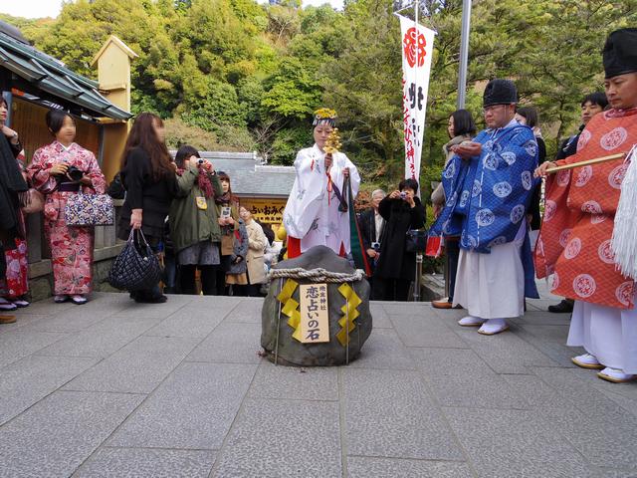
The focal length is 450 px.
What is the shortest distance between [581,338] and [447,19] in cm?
1338

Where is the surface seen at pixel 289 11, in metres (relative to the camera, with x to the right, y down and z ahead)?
(-3.02, -23.41, 46.12)

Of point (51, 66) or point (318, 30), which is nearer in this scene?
point (51, 66)

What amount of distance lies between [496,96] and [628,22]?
13.0 metres

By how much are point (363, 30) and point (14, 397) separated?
56.4 feet

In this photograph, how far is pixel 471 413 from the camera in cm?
222

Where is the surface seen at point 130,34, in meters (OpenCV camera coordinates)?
(-13.57, -14.79, 32.41)

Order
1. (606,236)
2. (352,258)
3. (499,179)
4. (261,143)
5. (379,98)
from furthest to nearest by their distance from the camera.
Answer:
(261,143) → (379,98) → (352,258) → (499,179) → (606,236)

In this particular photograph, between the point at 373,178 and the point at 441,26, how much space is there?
249 inches

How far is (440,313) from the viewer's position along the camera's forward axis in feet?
14.7

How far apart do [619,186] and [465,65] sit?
15.4 ft

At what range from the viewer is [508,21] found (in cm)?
1542

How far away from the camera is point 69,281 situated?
4.49m

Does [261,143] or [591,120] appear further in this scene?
[261,143]

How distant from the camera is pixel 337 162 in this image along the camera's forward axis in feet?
14.6

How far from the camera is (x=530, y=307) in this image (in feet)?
16.1

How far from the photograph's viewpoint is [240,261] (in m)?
6.25

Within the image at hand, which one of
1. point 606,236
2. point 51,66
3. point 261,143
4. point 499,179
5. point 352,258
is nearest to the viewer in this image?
point 606,236

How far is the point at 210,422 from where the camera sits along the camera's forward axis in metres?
2.06

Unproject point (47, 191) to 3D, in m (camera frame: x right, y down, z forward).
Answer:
(-2.66, -0.46, 4.40)

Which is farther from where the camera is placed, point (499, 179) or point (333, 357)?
point (499, 179)

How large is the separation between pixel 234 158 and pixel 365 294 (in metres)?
19.5

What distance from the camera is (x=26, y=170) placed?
4309mm
